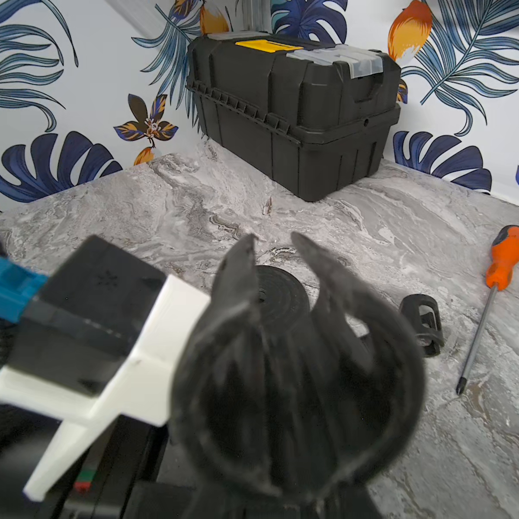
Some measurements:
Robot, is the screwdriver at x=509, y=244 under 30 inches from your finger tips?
Yes.
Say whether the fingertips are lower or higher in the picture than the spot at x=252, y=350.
Lower.
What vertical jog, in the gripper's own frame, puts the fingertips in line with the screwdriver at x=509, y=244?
Down: 2.5 inches.
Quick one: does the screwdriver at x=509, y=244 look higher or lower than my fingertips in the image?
Higher.
